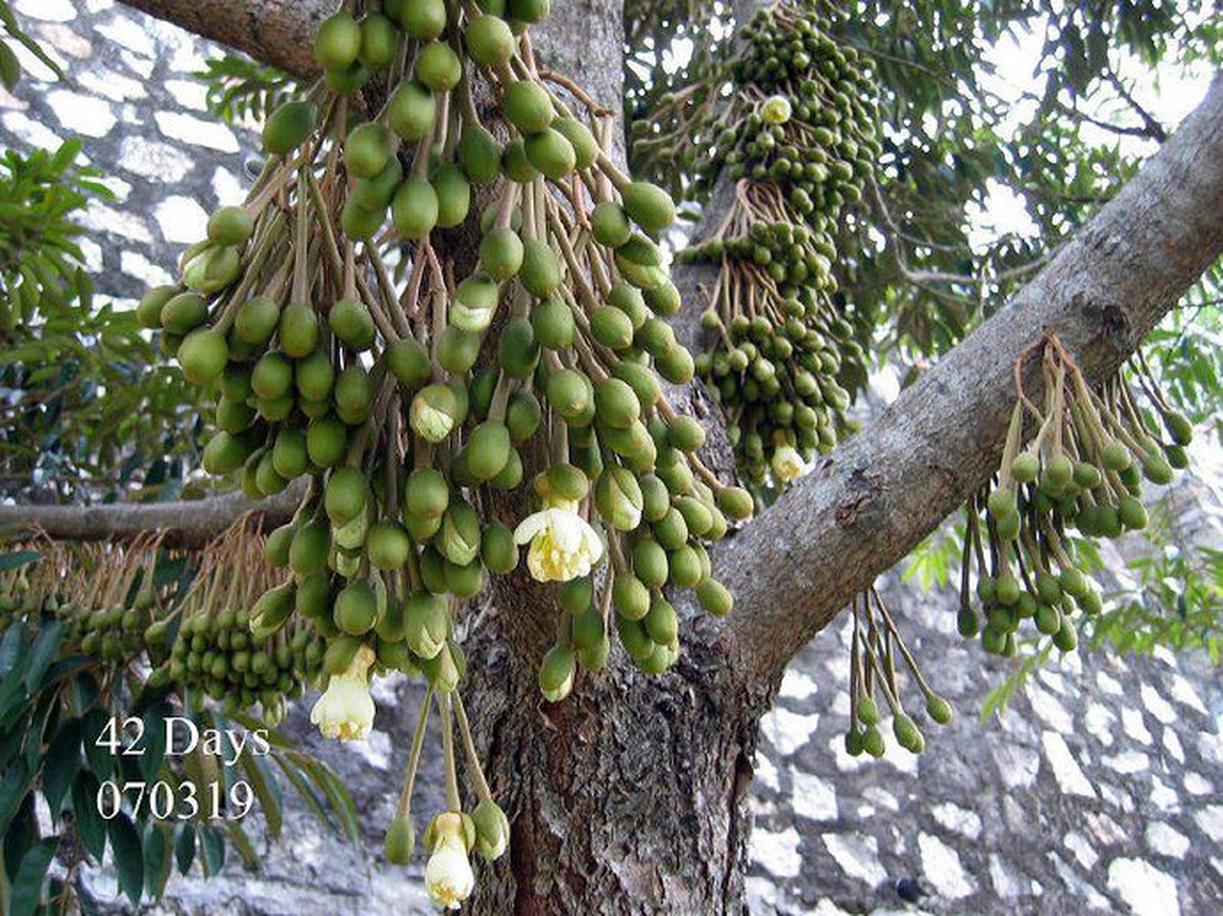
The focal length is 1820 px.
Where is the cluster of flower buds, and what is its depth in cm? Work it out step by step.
Position in the image: (1062, 498)
Edge pixels: (988, 651), (1137, 357)
Size in pixels = sqrt((1137 - 988)^2 + (651 - 357)^2) = 330 px
Real size: about 23.9 cm
Depth = focal length * real size / size in pixels = 1820 * 23.9 / 330 = 131.8 cm
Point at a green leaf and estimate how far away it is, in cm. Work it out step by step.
Position in the image: (61, 764)
Edge pixels: (52, 815), (71, 718)
Size in pixels = sqrt((71 - 52)^2 + (815 - 718)^2) = 99 px
Real size: about 8.6 cm
Depth = focal length * real size / size in pixels = 1820 * 8.6 / 99 = 158.1 cm
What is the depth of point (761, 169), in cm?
172.2
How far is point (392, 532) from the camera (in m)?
1.020
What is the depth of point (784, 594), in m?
1.276
